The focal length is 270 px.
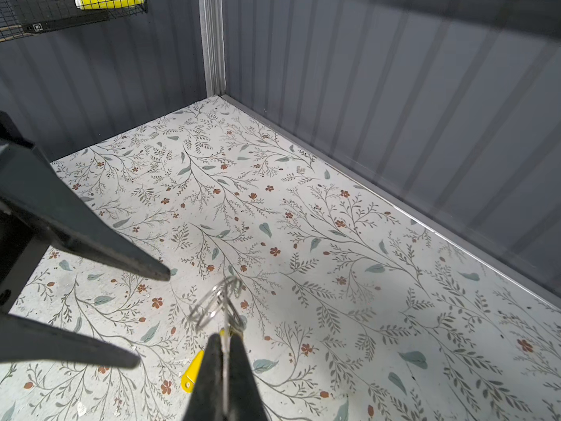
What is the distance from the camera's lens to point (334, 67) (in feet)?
1.810

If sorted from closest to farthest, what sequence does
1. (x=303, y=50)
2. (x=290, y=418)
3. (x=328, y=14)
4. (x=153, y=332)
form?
(x=290, y=418) < (x=153, y=332) < (x=328, y=14) < (x=303, y=50)

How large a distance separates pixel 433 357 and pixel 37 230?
1.455 feet

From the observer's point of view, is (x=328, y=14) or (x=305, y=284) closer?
(x=305, y=284)

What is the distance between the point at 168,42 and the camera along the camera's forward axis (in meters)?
0.654

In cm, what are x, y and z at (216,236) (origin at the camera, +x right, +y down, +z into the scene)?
(-11.6, 4.3, 46.3)

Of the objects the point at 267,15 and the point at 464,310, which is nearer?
the point at 464,310

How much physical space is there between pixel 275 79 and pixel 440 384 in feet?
2.024

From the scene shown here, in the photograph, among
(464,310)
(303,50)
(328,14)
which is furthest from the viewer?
(303,50)

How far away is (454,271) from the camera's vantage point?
478 mm

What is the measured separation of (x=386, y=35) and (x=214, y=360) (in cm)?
52.9

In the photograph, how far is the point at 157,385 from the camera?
315 millimetres

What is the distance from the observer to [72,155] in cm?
56.3

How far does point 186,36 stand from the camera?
0.681 meters

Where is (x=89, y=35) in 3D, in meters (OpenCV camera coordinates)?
(-0.428, -0.369, 0.512)

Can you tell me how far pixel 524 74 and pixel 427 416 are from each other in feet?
1.309

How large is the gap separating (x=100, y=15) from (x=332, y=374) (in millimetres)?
631

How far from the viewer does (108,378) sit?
309mm

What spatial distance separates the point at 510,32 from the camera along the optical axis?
38.0cm

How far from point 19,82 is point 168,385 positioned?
63.4cm

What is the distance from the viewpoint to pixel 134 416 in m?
0.293

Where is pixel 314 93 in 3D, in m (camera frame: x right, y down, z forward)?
(0.071, -0.247, 0.614)

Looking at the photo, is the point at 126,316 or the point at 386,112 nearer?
the point at 126,316
